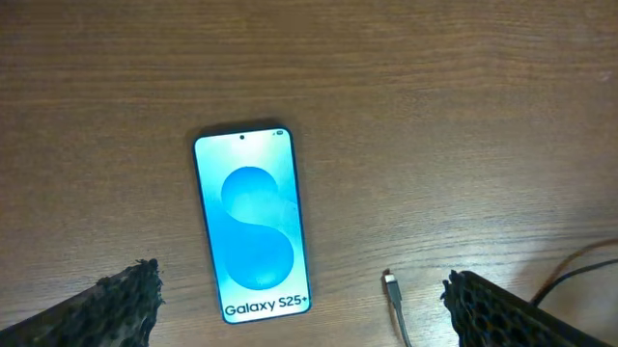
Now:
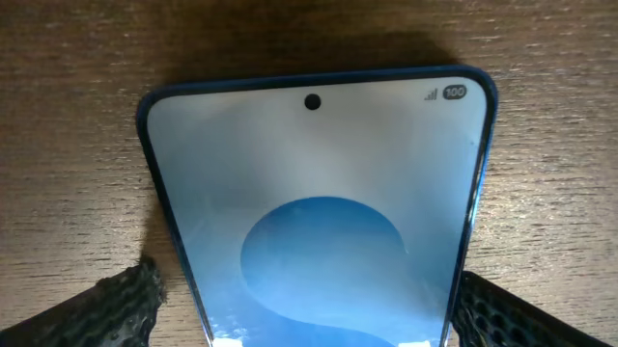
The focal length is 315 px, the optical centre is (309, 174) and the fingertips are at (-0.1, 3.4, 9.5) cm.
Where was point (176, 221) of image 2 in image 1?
[200, 179]
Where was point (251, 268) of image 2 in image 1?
[224, 196]
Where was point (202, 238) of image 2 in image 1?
[208, 185]
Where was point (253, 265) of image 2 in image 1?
[225, 195]
